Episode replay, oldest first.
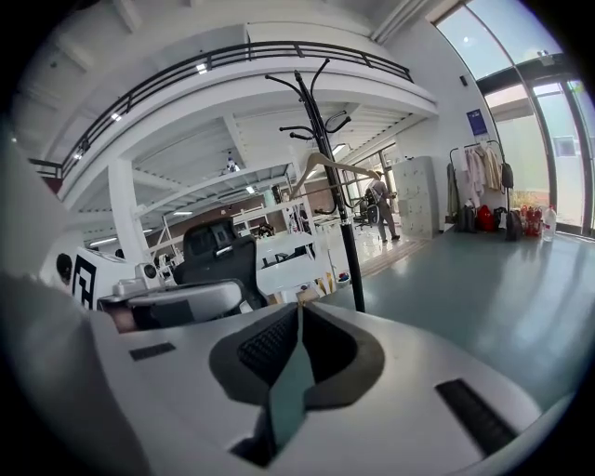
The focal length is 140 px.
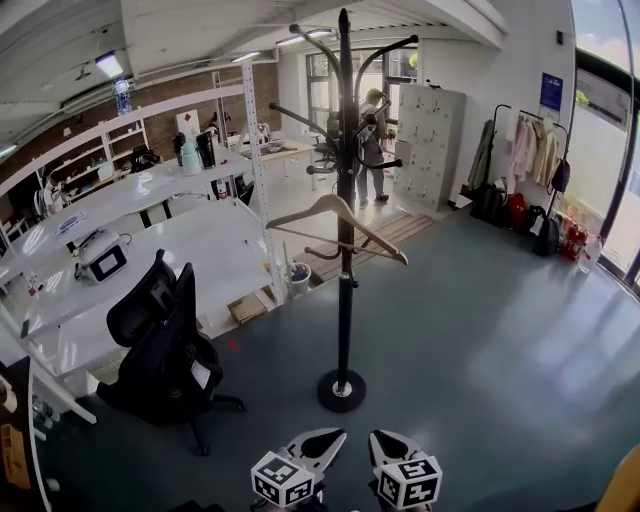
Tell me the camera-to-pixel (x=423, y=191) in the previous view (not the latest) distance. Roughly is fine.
8 feet
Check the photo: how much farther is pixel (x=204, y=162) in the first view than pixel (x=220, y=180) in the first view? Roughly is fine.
4 feet
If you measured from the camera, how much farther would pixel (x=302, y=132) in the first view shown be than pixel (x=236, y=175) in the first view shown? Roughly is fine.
4 feet
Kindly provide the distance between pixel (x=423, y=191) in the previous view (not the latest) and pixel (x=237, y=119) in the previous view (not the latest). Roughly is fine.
12 feet
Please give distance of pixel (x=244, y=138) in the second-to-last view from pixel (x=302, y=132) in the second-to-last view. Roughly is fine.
4 feet
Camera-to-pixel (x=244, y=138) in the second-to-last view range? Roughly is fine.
7 feet
